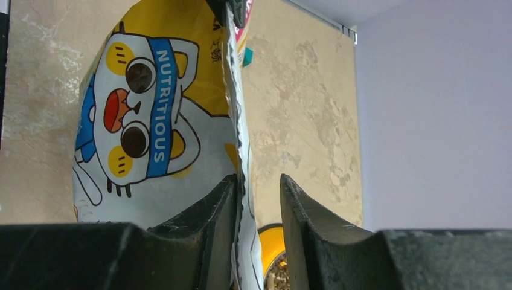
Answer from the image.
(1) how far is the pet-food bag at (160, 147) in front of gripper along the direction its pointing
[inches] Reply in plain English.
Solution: It's 1.7 inches.
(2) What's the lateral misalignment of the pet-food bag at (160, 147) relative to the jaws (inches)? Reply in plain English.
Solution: Estimate: 2.7 inches left.
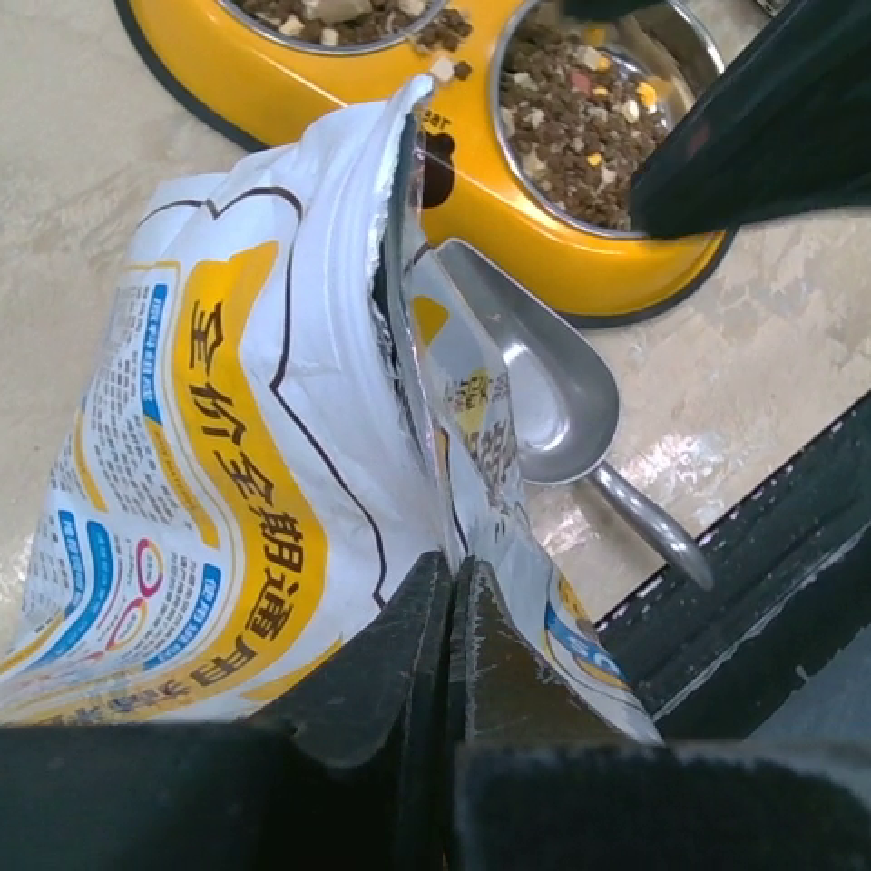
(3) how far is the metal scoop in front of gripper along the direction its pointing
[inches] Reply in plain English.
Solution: It's 9.2 inches.
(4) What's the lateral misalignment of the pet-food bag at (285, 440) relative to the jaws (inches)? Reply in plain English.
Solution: Estimate: 1.3 inches left.
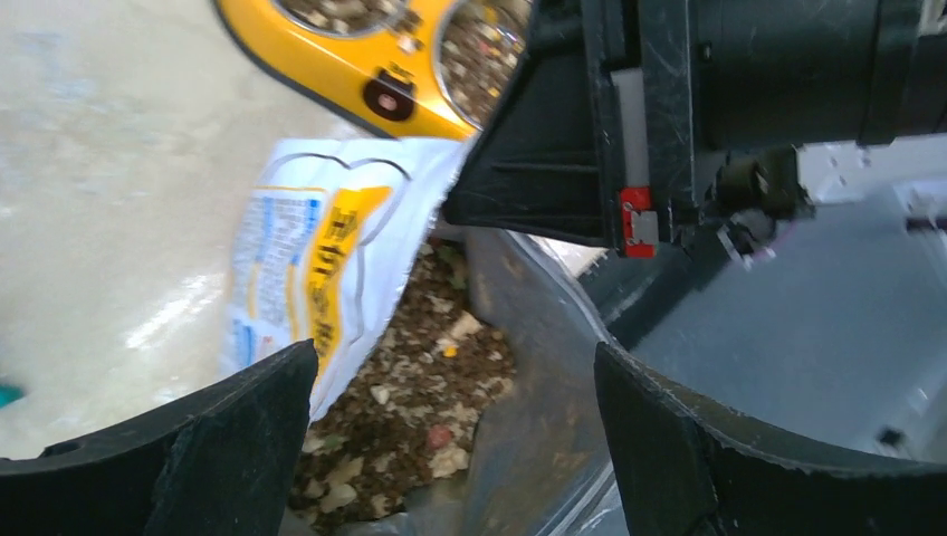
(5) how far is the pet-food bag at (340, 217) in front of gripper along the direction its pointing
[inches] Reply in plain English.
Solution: It's 2.9 inches.
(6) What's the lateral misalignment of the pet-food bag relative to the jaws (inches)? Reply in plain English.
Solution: Estimate: 2.1 inches left.
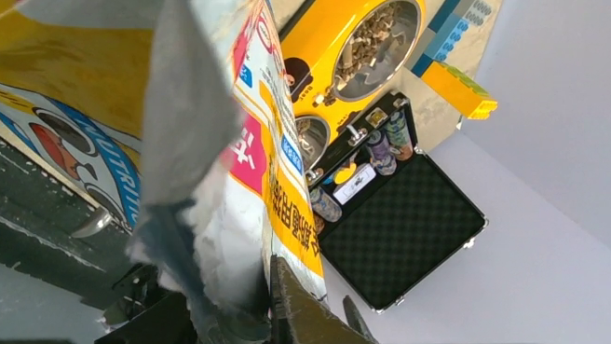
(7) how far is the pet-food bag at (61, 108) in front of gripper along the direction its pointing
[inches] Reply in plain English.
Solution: It's 1.1 inches.
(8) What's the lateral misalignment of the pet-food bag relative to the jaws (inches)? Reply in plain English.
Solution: Estimate: 2.4 inches left.
